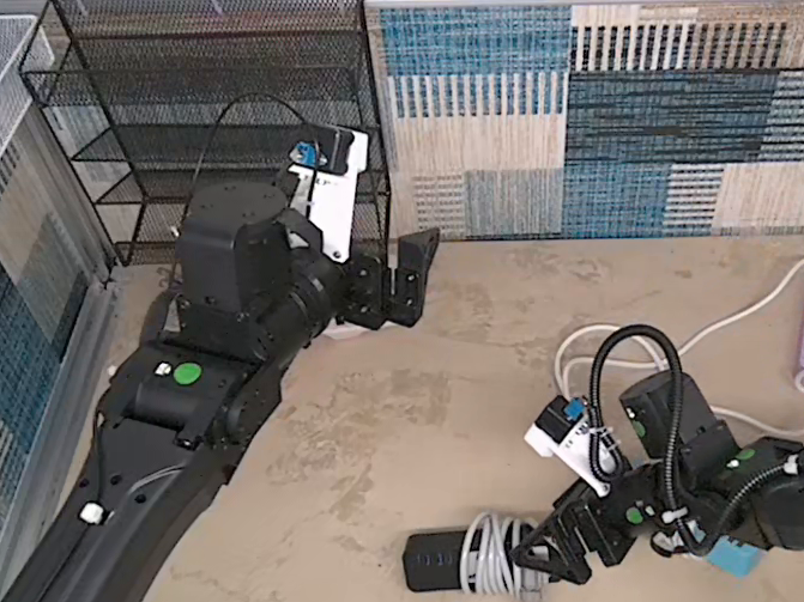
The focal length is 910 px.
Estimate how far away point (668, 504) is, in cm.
71.9
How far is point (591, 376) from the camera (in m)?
0.815
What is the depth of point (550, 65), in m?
1.067
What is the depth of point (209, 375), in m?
0.526
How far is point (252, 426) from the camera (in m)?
0.544
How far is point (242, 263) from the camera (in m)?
0.532
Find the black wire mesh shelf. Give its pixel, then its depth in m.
(162, 104), 1.102 m
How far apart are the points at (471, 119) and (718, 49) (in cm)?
30.4
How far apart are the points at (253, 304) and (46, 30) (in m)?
0.570
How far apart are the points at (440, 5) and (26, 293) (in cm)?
59.7
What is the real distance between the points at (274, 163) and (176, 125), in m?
0.125
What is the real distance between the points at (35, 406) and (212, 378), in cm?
71.2
